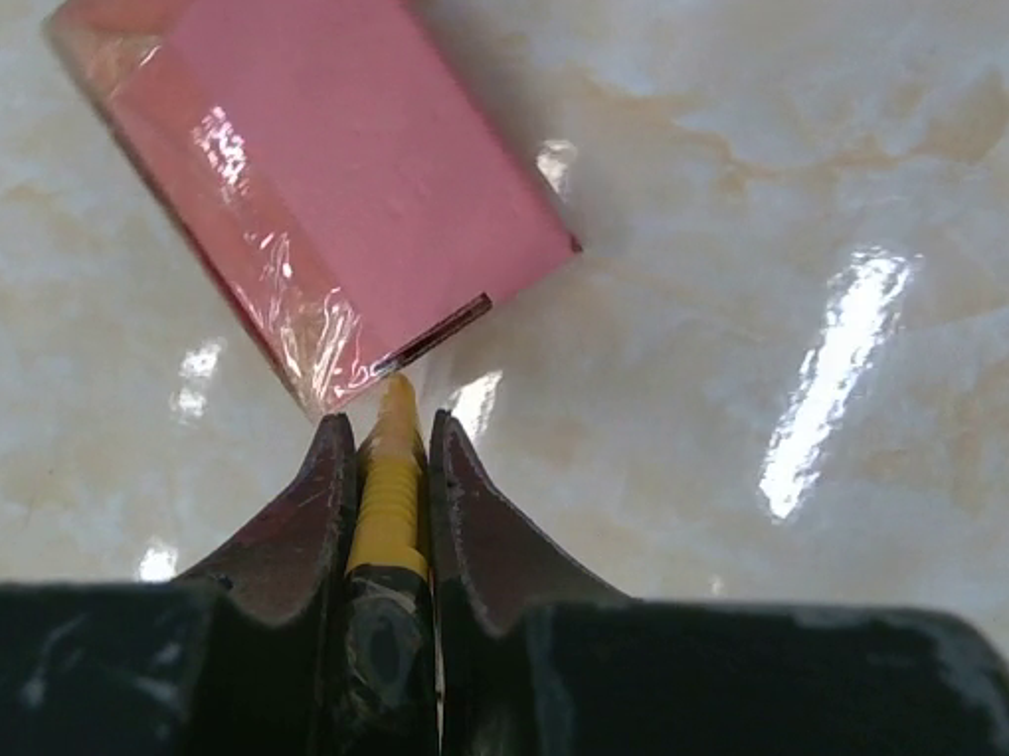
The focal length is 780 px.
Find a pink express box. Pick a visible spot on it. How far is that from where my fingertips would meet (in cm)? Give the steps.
Where the fingertips would meet: at (403, 432), depth ≈ 14.9 cm
Pink express box: at (275, 92), depth ≈ 19.0 cm
Forward = object depth - fingertip depth = 19.0 - 14.9 = 4.1 cm
Right of the fingertips ≈ -3.2 cm
Down from the fingertips ≈ -7.8 cm
Straight-line distance = √(forward² + right² + down²) = √(4.1² + (-3.2)² + (-7.8)²) = 9.4 cm
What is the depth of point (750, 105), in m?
0.187
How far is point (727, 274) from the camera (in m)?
0.195
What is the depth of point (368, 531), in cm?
9.9
